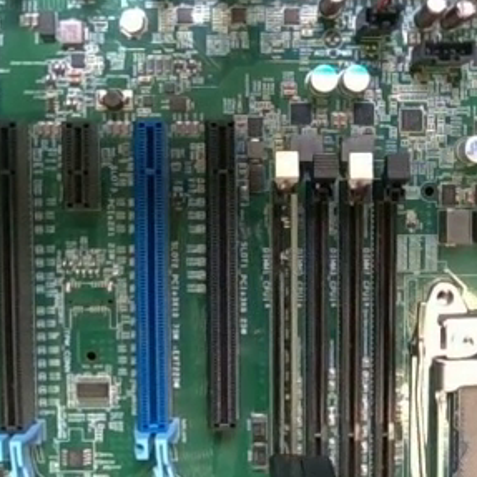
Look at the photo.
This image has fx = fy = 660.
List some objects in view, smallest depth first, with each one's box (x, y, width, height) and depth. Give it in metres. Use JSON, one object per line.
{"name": "black expansion slot", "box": [61, 121, 40, 88], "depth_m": 0.190}
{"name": "black expansion slot", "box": [204, 121, 35, 309], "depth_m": 0.192}

